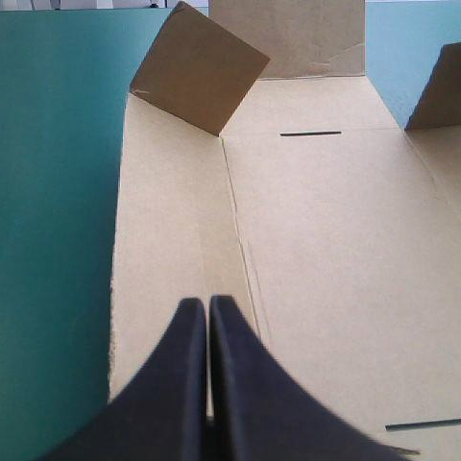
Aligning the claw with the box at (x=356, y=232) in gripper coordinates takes 4.7 in right and 3.1 in down.
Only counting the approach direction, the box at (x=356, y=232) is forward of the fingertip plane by 9.3 in.
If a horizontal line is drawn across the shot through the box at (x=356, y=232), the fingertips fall below it.
